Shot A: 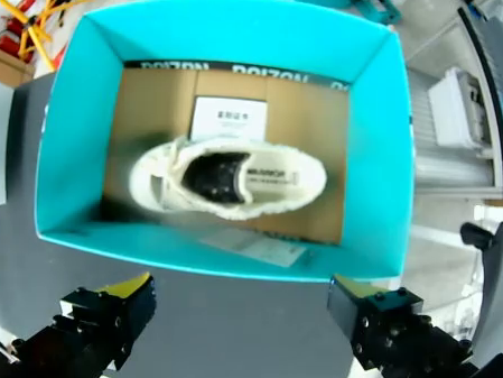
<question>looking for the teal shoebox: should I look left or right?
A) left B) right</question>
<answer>A) left</answer>
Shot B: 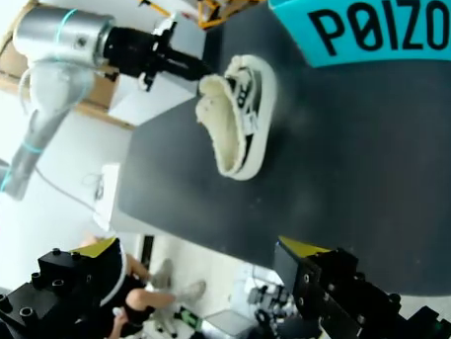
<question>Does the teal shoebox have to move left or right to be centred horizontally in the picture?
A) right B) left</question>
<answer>B) left</answer>
